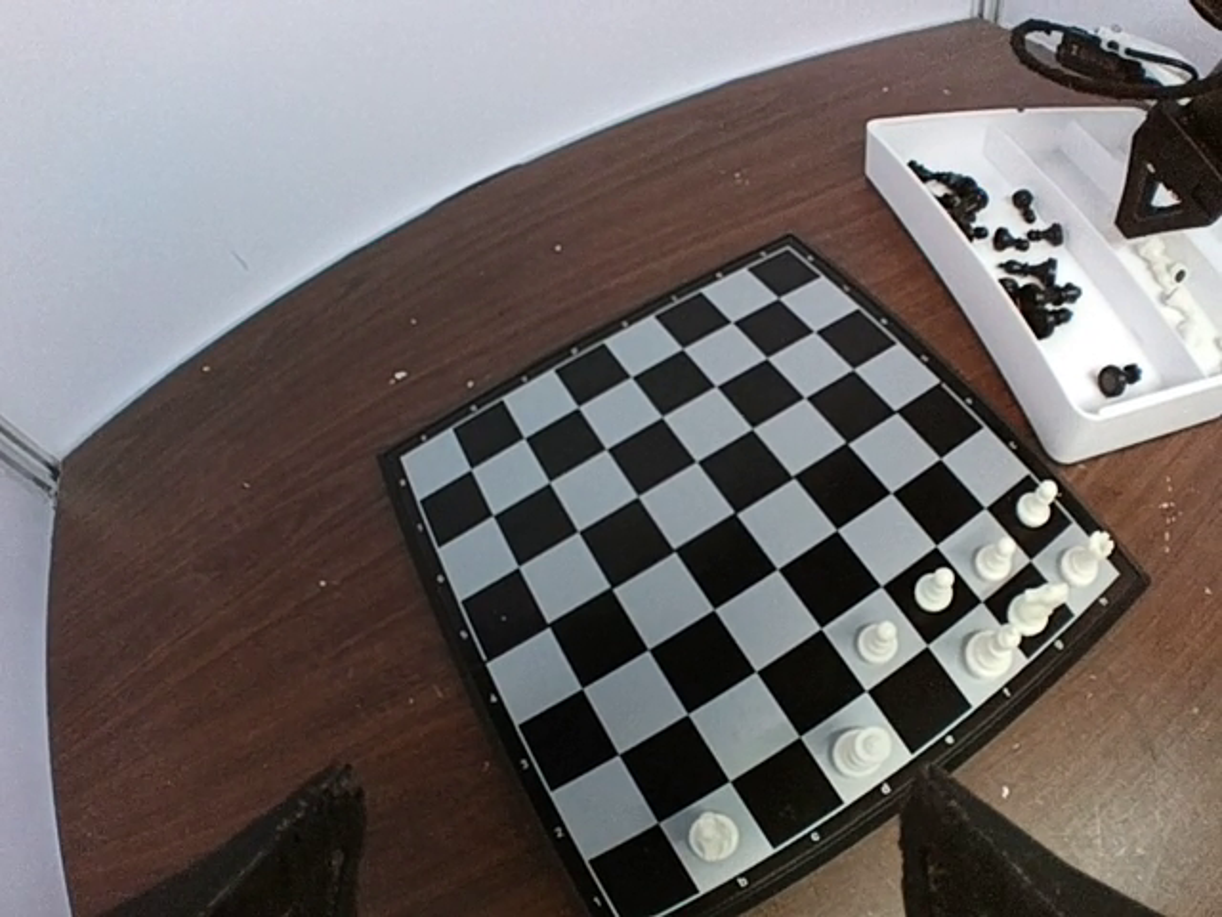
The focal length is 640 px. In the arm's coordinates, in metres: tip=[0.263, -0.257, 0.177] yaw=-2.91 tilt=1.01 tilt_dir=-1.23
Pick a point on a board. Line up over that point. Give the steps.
Board: at (659, 530)
Spot straight below the gripper: (704, 831)
Error right in the picture ~ -0.016 m
Error up in the picture ~ 0.128 m
Picture right, in the arm's axes = (cos(yaw), sin(yaw)) = (cos(-2.91), sin(-2.91)) = (-0.973, -0.230)
Picture up, in the arm's axes = (-sin(yaw), cos(yaw)) = (0.230, -0.973)
Move = error right * picture right + error up * picture up = -0.016 * (-0.973, -0.230) + 0.128 * (0.230, -0.973) = (0.045, -0.121) m
New position = tip + move = (0.263, -0.257) + (0.045, -0.121) = (0.308, -0.378) m
Distance to move = sqrt(0.045**2 + (-0.121)**2) = 0.129 m
Lined up before moving (within 0.02 m)? 0.129 >= 0.02, so no
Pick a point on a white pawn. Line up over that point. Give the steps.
White pawn: at (1079, 562)
Spot straight below the gripper: (704, 831)
Error right in the picture ~ 0.166 m
Error up in the picture ~ 0.087 m
Picture right, in the arm's axes = (cos(yaw), sin(yaw)) = (cos(-2.91), sin(-2.91)) = (-0.973, -0.230)
Picture up, in the arm's axes = (-sin(yaw), cos(yaw)) = (0.230, -0.973)
Move = error right * picture right + error up * picture up = 0.166 * (-0.973, -0.230) + 0.087 * (0.230, -0.973) = (-0.142, -0.123) m
New position = tip + move = (0.263, -0.257) + (-0.142, -0.123) = (0.121, -0.380) m
Distance to move = sqrt((-0.142)**2 + (-0.123)**2) = 0.188 m
Lined up before moving (within 0.02 m)? 0.188 >= 0.02, so no
